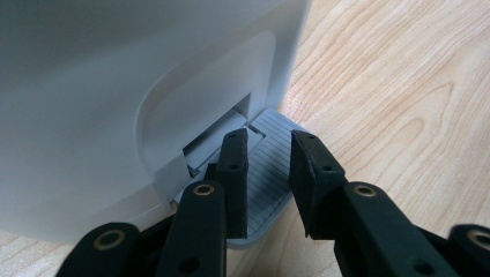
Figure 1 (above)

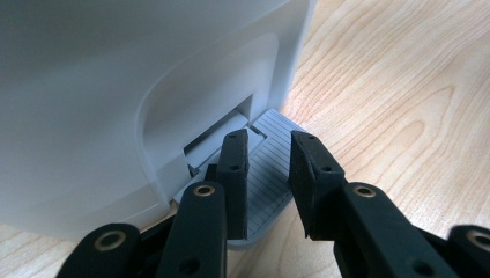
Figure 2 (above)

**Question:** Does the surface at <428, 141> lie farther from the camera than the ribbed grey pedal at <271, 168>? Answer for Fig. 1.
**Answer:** yes

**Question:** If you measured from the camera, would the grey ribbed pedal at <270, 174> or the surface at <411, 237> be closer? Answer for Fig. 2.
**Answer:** surface at <411, 237>

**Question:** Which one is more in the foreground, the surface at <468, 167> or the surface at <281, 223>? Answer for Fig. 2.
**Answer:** surface at <281, 223>

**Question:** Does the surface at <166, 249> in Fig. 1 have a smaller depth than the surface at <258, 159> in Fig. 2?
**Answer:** yes

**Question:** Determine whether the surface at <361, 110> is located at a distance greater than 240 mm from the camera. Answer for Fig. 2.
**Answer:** no

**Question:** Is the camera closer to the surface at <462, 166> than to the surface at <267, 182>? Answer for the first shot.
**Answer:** no

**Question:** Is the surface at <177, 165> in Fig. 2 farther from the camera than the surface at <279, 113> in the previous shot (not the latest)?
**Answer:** no

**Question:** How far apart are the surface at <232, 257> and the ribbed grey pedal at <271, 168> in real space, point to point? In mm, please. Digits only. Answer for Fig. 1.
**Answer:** 39

